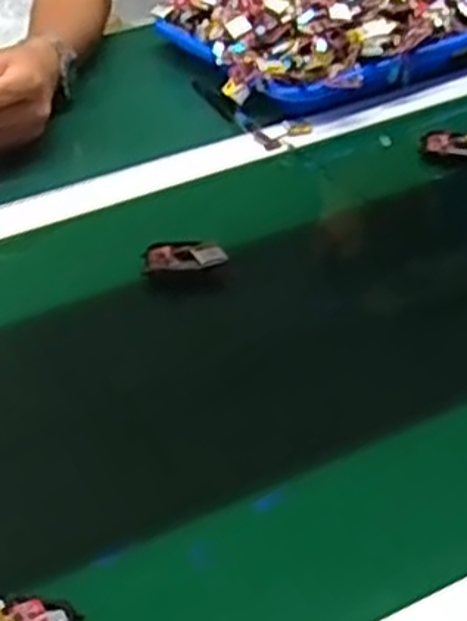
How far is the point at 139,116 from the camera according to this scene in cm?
88.8

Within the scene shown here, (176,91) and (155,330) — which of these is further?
(155,330)

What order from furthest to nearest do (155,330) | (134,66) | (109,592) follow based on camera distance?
(155,330) > (134,66) > (109,592)

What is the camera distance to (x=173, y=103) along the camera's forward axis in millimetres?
884

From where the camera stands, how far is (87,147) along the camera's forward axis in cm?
87.6

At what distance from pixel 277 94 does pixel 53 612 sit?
510 mm

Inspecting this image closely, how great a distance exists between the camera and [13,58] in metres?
0.760

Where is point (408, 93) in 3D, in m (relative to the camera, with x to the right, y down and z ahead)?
(0.153, -0.190, 0.856)

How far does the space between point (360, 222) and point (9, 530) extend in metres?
0.709

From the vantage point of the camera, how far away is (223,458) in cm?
149.0

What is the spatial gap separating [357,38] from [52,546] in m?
0.958

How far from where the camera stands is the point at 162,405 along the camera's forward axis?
1.471 m

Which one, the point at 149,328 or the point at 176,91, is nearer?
the point at 176,91

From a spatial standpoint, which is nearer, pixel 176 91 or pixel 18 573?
pixel 176 91

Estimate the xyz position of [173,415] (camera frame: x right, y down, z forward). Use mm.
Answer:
(-97, 168, 1479)

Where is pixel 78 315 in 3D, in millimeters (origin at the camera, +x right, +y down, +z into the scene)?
(-231, 8, 1380)

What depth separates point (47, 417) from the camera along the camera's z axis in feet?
4.739

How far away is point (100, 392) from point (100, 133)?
65.6 cm

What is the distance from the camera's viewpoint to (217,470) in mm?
1505

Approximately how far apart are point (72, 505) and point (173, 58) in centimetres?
81.9

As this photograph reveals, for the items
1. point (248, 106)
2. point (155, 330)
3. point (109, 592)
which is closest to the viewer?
point (109, 592)

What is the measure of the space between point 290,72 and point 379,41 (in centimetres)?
8.7

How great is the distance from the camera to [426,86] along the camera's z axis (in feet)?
2.837
